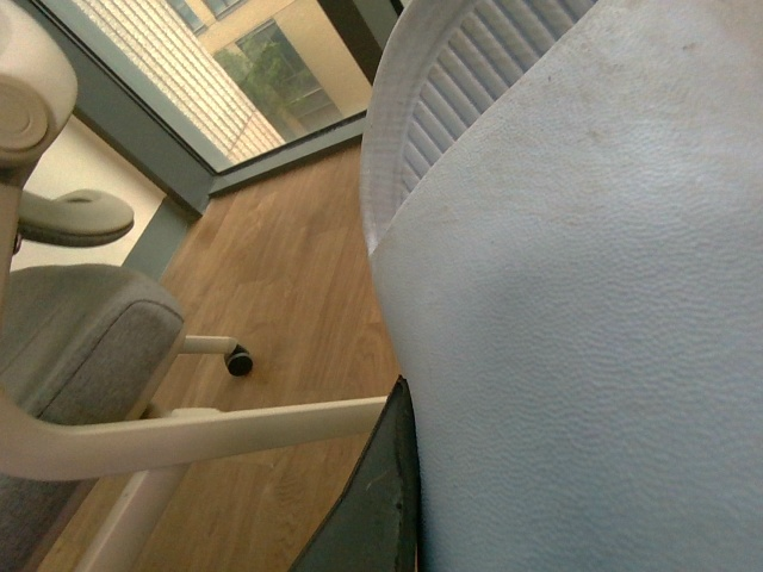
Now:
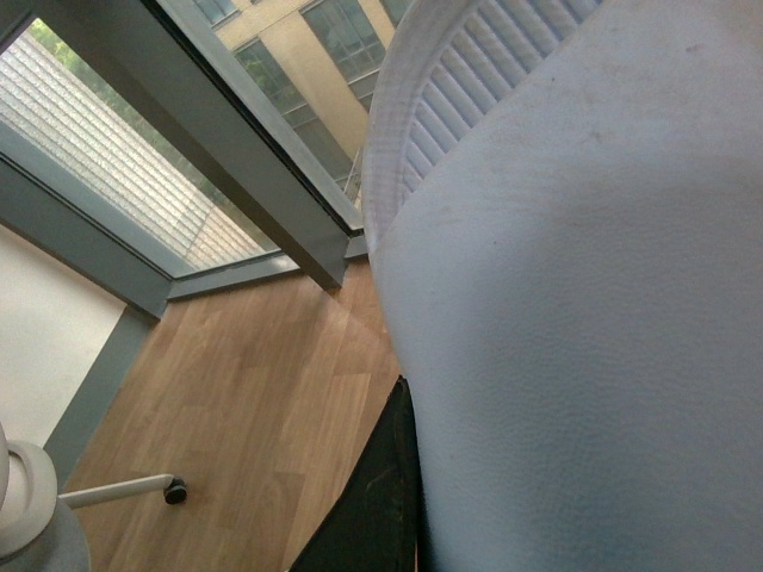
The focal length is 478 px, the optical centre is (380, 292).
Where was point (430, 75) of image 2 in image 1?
moved
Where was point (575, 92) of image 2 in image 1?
moved
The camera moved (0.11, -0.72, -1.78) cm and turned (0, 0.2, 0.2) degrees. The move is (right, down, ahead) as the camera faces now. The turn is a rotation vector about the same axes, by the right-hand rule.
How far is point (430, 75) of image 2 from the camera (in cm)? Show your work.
Match in image 1: it moved, so can't triangulate
Depth by eye ~ 9.4 cm
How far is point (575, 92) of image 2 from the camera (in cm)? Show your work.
Match in image 1: it moved, so can't triangulate
Depth by eye ~ 7.7 cm
